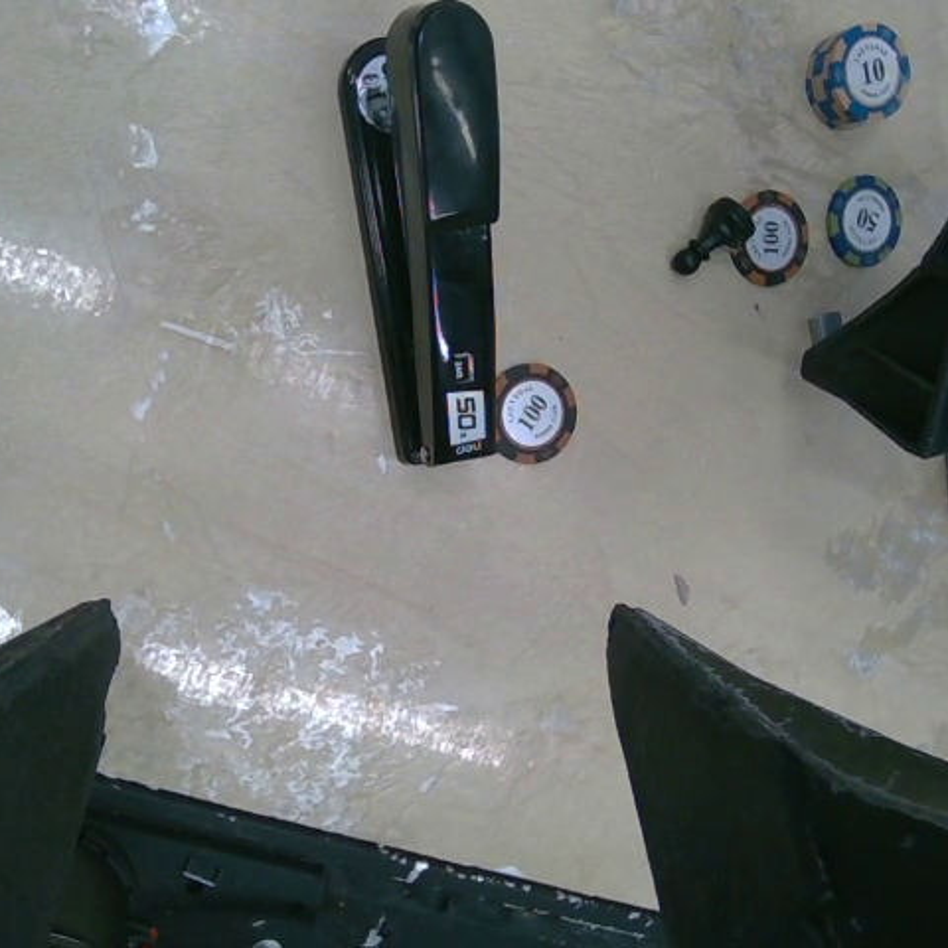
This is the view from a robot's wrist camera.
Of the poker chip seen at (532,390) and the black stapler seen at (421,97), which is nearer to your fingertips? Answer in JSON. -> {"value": "black stapler"}
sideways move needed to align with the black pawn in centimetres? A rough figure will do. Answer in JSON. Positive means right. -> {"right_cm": 14}
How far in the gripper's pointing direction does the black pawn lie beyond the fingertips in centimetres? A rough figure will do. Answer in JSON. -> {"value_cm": 22}
